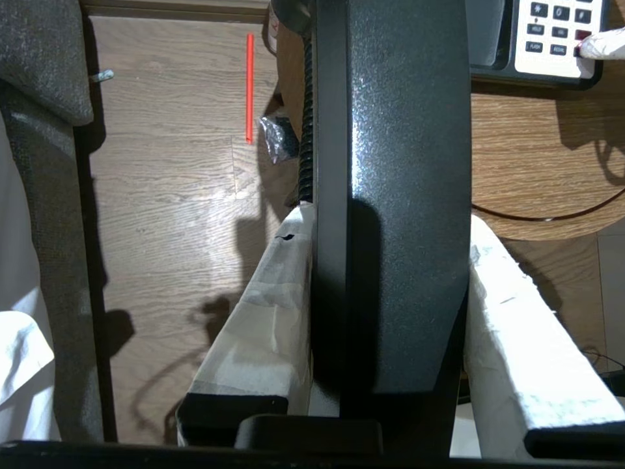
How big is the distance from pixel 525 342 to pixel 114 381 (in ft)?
2.960

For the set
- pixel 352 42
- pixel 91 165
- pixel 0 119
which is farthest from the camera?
pixel 91 165

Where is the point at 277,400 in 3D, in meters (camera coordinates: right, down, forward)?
(-0.005, 0.024, 0.061)

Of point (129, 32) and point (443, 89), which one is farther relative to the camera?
point (129, 32)

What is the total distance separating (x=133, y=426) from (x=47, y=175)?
506 mm

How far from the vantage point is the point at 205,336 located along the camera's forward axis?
0.861m

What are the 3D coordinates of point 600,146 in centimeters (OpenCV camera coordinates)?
(25.7, -7.9, 35.8)

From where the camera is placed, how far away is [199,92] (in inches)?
34.84

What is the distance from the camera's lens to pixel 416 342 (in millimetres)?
84

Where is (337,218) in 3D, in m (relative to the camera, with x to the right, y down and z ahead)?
(0.005, -0.003, 0.083)

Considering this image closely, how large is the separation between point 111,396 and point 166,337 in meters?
0.143

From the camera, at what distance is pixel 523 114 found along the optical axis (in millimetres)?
348

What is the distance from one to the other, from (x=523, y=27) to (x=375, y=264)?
1.073 ft

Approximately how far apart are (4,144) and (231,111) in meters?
0.473

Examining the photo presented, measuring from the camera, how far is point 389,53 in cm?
8.3

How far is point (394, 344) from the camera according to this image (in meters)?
0.083

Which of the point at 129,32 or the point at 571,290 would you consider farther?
the point at 571,290

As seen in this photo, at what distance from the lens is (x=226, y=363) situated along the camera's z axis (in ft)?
0.222

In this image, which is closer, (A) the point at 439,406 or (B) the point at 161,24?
(A) the point at 439,406

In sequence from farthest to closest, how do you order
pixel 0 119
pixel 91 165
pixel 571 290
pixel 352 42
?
pixel 571 290 → pixel 91 165 → pixel 0 119 → pixel 352 42

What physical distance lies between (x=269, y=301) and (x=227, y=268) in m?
0.813

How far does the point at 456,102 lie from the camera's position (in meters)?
0.086

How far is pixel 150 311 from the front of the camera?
84.6 cm
